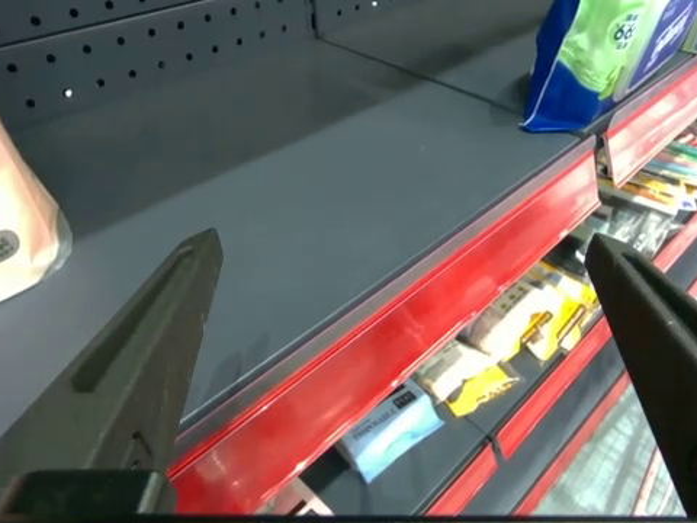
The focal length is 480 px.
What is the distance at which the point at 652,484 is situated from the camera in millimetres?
1000

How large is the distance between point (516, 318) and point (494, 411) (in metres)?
0.131

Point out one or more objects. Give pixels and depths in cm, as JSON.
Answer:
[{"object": "bare grey top shelf", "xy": [341, 189], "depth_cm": 28.7}]

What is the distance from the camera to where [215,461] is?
18.2 centimetres

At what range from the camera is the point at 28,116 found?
362mm

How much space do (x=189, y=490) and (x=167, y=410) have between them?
99 mm

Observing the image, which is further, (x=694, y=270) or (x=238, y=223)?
(x=694, y=270)

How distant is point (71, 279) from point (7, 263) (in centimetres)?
2.8

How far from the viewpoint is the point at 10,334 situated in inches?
8.82

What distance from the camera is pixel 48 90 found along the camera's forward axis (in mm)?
364

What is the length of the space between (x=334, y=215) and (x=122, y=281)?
113 mm

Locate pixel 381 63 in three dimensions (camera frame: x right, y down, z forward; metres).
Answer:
(0.030, -0.177, 0.431)

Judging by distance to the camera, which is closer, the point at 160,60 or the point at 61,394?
the point at 61,394

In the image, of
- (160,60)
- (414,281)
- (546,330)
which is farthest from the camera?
(546,330)

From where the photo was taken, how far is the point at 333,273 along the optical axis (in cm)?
23.4

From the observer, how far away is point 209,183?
30.2 cm

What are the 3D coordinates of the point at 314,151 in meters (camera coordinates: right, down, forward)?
(-0.022, -0.073, 0.321)

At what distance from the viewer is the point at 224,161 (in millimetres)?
319
